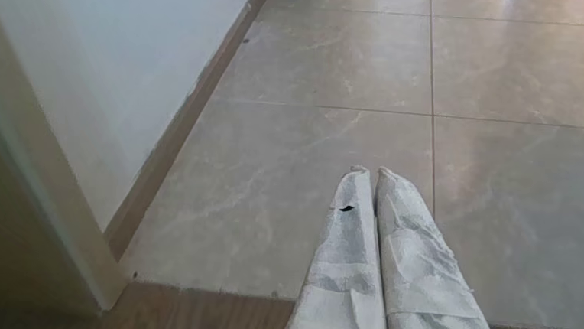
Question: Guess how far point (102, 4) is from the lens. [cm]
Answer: Looks like 89.3 cm.

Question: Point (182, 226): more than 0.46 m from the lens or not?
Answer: Yes.

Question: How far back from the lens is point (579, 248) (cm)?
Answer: Point (579, 248) sits about 92.2 cm away.

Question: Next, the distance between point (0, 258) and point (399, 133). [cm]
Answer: Estimated: 87.1 cm.

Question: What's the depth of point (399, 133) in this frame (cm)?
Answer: Approximately 123.2 cm.

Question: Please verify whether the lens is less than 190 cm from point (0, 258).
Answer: Yes.

